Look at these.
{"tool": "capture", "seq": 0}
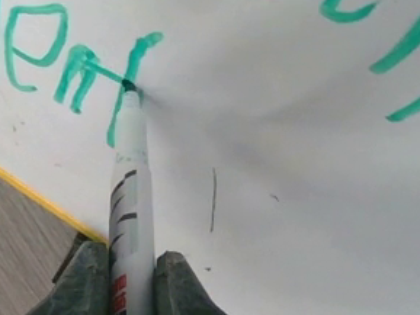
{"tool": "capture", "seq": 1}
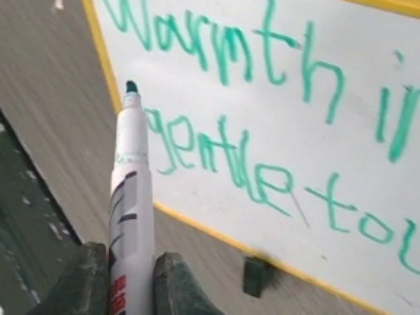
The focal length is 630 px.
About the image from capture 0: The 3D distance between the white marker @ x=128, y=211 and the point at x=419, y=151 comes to 0.069 m.
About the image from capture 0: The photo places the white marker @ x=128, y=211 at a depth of 0.140 m.
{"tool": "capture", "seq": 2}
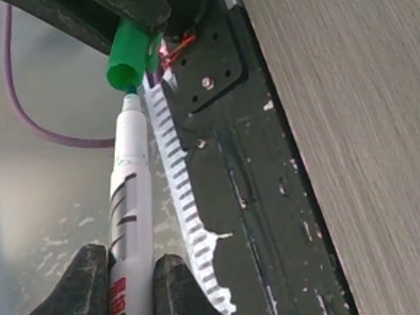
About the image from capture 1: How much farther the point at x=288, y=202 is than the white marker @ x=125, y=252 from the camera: 0.213 m.
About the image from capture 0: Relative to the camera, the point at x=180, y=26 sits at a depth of 0.154 m.
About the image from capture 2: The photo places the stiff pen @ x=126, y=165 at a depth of 0.151 m.
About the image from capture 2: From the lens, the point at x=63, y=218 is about 0.680 m away.
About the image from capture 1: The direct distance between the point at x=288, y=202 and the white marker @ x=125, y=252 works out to 0.221 m.
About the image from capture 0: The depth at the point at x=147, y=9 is 0.155 m.
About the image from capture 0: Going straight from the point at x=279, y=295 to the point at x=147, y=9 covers 0.118 m.
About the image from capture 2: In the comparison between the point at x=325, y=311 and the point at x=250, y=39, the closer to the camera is the point at x=325, y=311.
